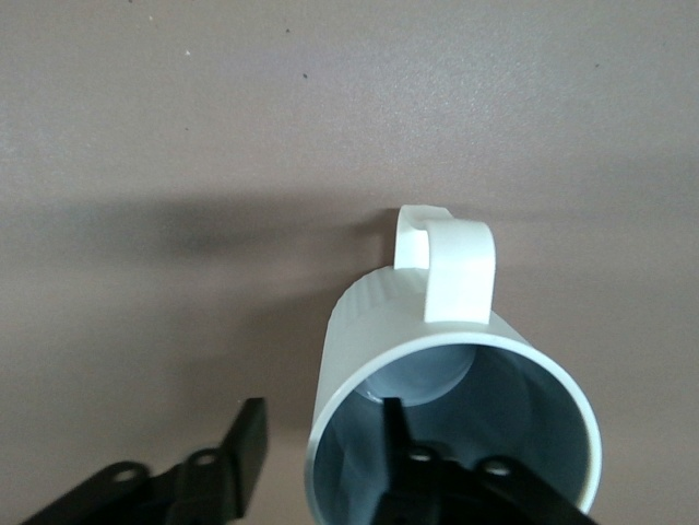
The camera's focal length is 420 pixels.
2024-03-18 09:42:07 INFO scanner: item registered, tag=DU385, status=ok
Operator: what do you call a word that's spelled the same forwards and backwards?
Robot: it's called a palindrome.
Operator: Pixel (312, 181) is it farther from camera than the cup seen at (437, 328)? (yes/no)
Robot: Yes
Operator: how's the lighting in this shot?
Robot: it's fairly dim, with soft shadows falling to the left.
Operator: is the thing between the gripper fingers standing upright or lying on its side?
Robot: lying on its side
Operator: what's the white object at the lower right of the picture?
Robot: a white mug
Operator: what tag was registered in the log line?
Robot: DU385
Operator: Depth reading at pixel (247, 338)?
Robot: 19.9 centimeters
